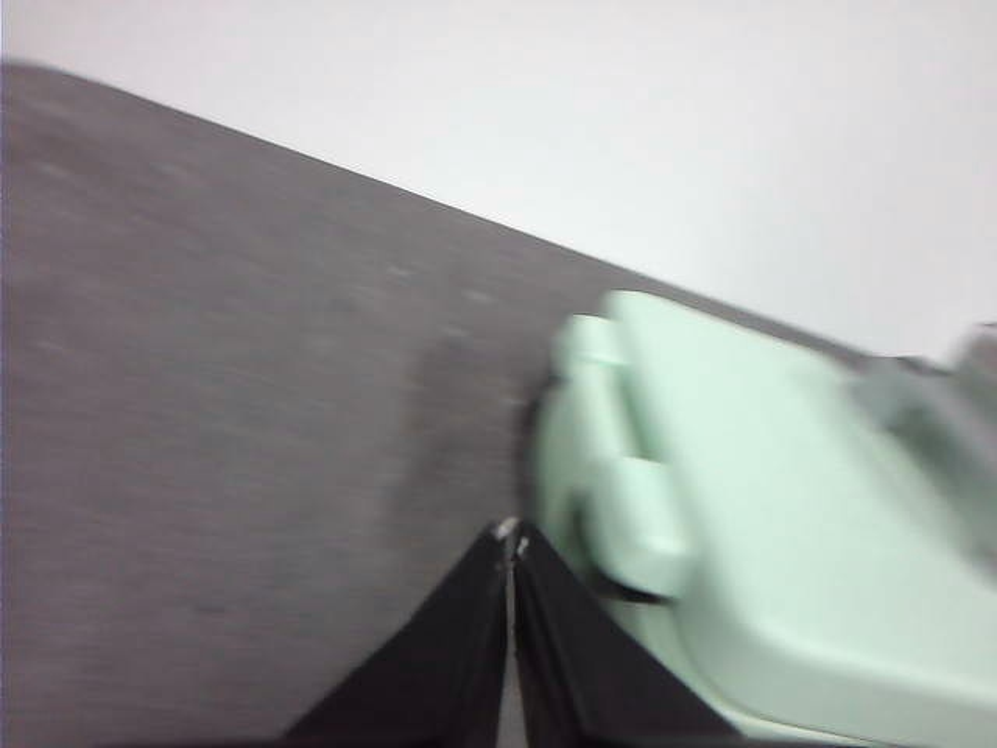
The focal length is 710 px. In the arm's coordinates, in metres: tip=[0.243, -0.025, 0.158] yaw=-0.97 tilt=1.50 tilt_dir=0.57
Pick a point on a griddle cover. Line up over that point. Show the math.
Griddle cover: pixel (746, 513)
Spot straight below the gripper: below the image
Offset right in the image ~ 0.105 m
Offset up in the image ~ 0.110 m
Image right, in the arm's axes = (cos(yaw), sin(yaw)) = (cos(-0.97), sin(-0.97)) = (0.565, -0.825)
Image up, in the arm's axes = (-sin(yaw), cos(yaw)) = (0.825, 0.565)
Move = offset right * image right + offset up * image up = 0.105 * (0.565, -0.825) + 0.110 * (0.825, 0.565) = (0.150, -0.024) m
Target = tip + move = (0.243, -0.025) + (0.150, -0.024) = (0.393, -0.049) m
Distance to move = sqrt(0.150**2 + (-0.024)**2) = 0.152 m
Lined up to begin with (within 0.02 m)? 0.152 >= 0.02, so no
